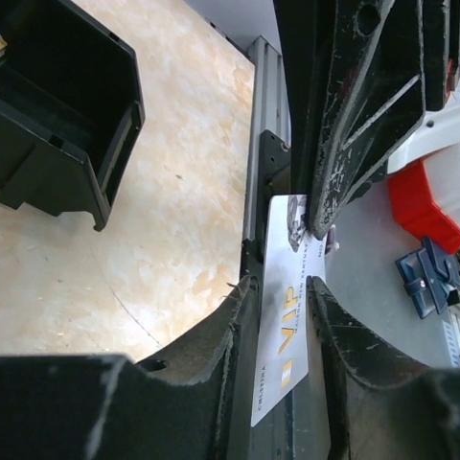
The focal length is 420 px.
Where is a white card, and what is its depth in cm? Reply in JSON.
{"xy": [295, 249], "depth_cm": 15.7}
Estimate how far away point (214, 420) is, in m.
0.079
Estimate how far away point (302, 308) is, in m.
0.172
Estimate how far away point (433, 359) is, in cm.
65.5
